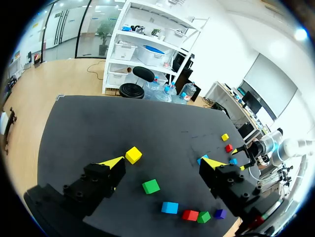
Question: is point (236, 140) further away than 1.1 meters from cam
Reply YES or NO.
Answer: NO

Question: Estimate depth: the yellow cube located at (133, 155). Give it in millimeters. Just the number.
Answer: 244

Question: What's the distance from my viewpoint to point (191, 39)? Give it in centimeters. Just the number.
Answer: 163.9

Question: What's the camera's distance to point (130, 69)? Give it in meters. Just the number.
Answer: 1.275

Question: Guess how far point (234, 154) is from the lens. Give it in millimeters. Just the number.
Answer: 433

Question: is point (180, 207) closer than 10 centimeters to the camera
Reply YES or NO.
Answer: NO

